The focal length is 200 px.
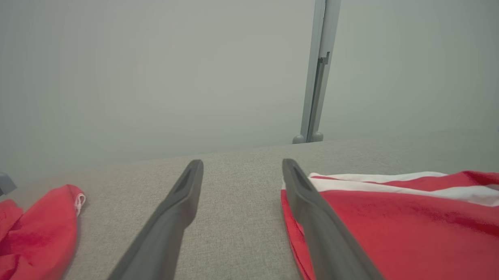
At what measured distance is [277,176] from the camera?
0.947 feet

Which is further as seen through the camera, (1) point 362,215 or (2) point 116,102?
(2) point 116,102

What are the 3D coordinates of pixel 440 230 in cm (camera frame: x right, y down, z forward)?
(17.9, 8.5, 17.6)

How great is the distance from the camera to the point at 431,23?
0.611 metres

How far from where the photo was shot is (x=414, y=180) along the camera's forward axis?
235 millimetres

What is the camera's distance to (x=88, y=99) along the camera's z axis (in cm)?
52.5

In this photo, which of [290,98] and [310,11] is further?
[290,98]

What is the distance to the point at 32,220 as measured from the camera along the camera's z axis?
19.4cm

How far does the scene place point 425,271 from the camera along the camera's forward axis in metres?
0.146

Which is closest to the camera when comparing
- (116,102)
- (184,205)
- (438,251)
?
(184,205)

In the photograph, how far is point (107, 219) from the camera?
223mm

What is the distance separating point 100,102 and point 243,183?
1.655 feet

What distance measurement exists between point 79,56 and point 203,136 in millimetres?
374

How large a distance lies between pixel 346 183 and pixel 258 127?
0.459m

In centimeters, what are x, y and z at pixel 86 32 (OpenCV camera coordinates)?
(-38.8, -25.9, 46.2)

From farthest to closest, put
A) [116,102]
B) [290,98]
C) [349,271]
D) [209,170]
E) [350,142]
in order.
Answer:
[290,98] > [116,102] > [350,142] > [209,170] > [349,271]

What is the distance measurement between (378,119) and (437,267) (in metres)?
0.707

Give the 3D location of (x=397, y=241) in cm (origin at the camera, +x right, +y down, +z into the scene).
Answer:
(13.6, 9.3, 17.4)

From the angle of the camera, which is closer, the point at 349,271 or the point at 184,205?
the point at 349,271

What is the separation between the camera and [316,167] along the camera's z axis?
303 mm

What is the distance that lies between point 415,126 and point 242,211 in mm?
892

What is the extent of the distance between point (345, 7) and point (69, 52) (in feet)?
2.386

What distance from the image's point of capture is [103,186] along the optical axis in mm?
287
